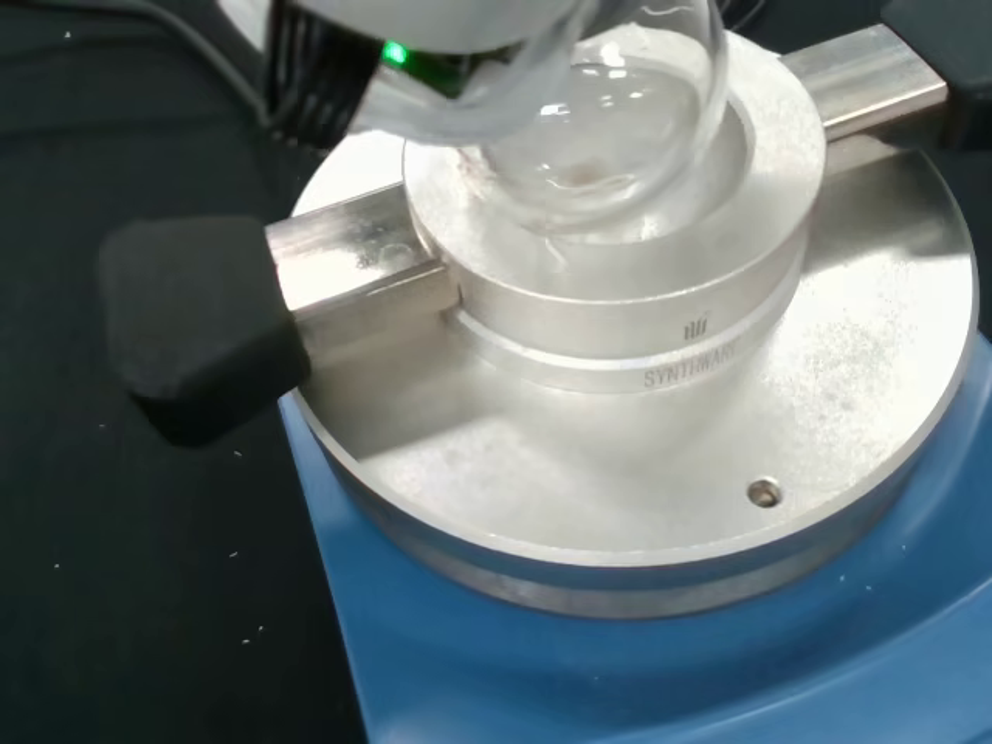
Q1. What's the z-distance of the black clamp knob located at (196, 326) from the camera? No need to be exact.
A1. That's 16cm.

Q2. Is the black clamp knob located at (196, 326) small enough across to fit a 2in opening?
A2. Yep

